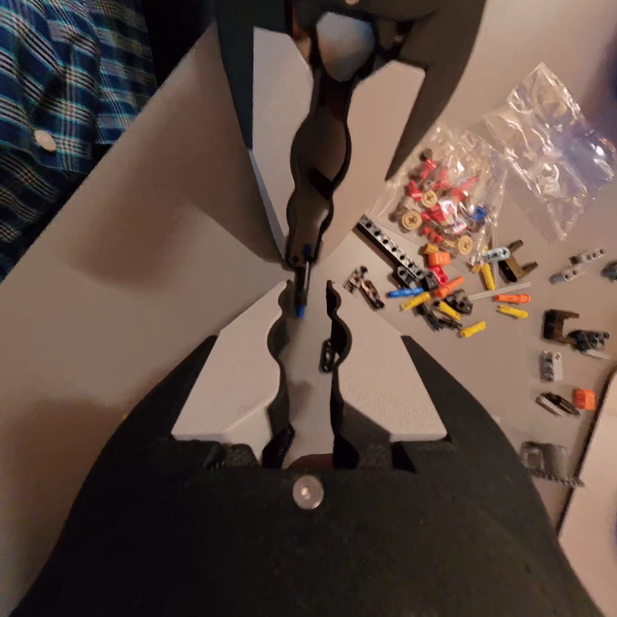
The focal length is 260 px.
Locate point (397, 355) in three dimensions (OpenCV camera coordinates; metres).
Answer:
(0.029, 0.016, 0.086)

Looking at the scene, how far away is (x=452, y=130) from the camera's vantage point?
198mm

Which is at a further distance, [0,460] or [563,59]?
[563,59]

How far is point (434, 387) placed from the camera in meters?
0.075

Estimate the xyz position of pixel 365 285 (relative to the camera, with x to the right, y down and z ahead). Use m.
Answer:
(0.039, -0.015, 0.181)

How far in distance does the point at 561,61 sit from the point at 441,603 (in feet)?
1.184

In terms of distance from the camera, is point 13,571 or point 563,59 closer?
point 13,571

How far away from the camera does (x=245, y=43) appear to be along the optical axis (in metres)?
0.101

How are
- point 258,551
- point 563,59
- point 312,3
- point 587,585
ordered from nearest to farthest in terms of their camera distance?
point 258,551 → point 312,3 → point 587,585 → point 563,59

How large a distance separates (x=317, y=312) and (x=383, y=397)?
10.8cm

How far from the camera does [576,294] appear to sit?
21.0cm

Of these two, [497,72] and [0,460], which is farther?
[497,72]

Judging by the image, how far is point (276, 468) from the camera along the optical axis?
167 mm

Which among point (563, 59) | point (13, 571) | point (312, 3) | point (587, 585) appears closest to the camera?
point (312, 3)

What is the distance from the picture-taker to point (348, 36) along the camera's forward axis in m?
0.104

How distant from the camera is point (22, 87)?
141 mm

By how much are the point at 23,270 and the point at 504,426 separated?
1.072ft

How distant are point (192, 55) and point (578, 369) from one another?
14.15 inches

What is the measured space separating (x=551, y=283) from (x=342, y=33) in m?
0.224

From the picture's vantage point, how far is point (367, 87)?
0.106 meters

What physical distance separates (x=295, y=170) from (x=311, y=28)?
5.1 centimetres

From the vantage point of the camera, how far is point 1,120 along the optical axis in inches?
4.96

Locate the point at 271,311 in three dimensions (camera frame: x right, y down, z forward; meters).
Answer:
(-0.015, 0.002, 0.106)
